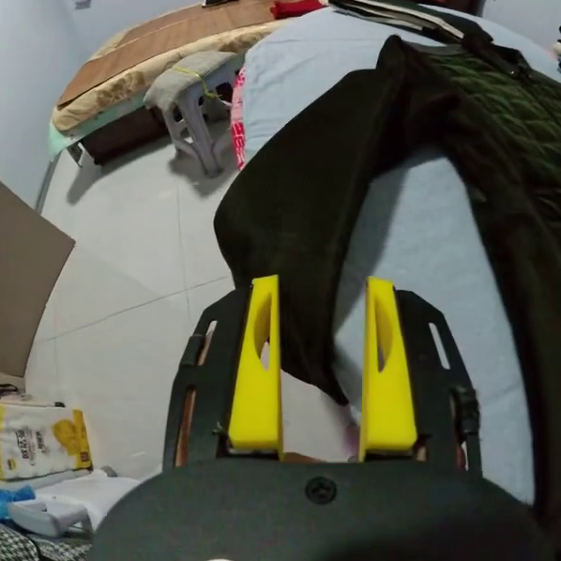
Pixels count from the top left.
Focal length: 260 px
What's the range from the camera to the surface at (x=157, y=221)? 127.5 cm
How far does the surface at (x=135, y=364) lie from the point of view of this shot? 103.0 cm
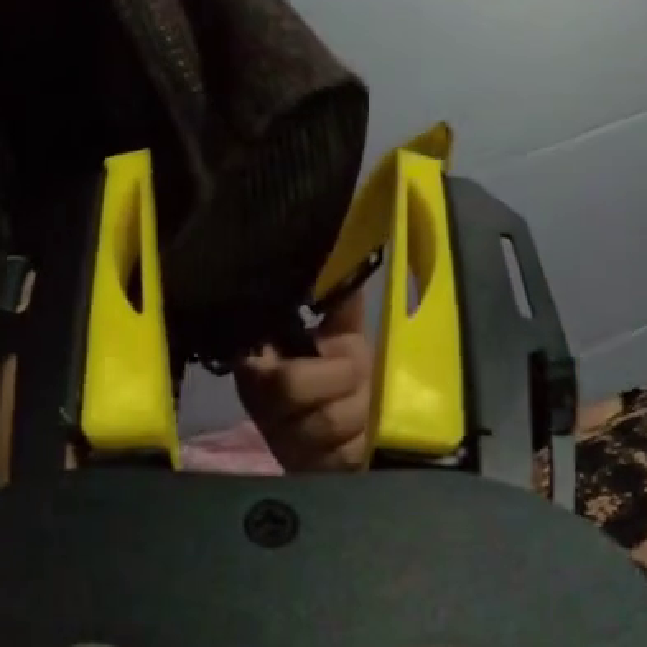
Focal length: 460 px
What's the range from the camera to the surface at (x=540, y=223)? 104.9 cm
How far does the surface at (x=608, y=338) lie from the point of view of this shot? 117.5 cm
